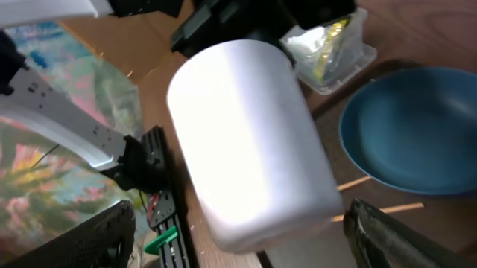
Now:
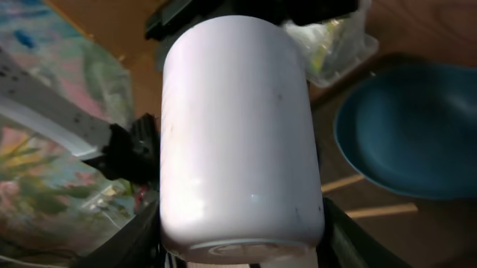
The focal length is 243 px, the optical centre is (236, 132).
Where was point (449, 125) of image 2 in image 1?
[449, 125]
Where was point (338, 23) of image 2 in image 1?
[337, 34]
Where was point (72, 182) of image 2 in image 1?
[81, 196]
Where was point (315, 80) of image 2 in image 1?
[317, 88]
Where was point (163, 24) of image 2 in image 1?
[185, 38]
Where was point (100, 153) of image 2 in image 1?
[116, 163]
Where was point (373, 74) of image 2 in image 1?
[372, 79]
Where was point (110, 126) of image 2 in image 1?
[124, 137]
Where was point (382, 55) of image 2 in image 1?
[381, 62]
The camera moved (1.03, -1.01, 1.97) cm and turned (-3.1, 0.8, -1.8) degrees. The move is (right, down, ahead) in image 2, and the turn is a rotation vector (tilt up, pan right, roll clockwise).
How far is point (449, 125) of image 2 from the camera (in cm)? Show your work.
Match in image 1: (449, 125)
Lens distortion: small
With the camera's turn undone = (449, 125) rotated by (3.1, -0.8, 1.8) degrees = (444, 119)
Shift in y = 119 - 125 = -6 px, too small to triangulate
Depth ~ 33.1 cm
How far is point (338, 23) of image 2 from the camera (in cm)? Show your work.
Match in image 1: (337, 34)
Lens distortion: small
With the camera's turn undone = (337, 34) rotated by (3.1, -0.8, 1.8) degrees = (339, 22)
Shift in x = 339 - 338 = 1 px, too small to triangulate
Depth ~ 41.1 cm
